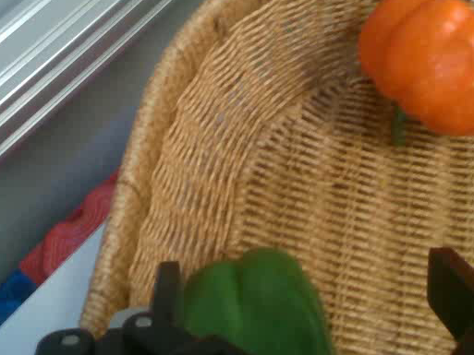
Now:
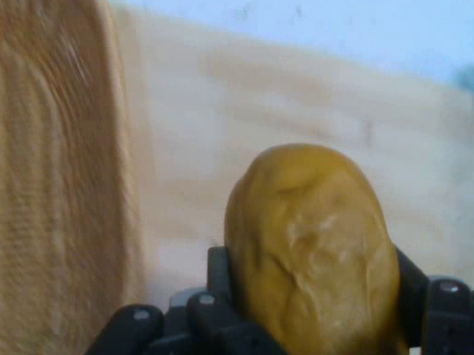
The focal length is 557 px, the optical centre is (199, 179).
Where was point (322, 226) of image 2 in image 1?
out of view
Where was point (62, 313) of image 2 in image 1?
out of view
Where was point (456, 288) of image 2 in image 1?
out of view
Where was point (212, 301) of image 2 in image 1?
on the gripper
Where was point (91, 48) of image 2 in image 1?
out of view
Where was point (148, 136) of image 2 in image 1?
out of view
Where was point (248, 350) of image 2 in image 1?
on the gripper
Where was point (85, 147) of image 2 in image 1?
out of view
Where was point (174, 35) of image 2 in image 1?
out of view
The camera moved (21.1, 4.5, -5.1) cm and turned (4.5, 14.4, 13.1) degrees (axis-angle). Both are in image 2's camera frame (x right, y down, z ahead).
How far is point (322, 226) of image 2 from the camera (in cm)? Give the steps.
Match in image 1: out of view, so can't triangulate
Depth: about 14.9 cm
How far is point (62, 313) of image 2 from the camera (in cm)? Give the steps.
Match in image 1: out of view, so can't triangulate
Depth: about 31.4 cm
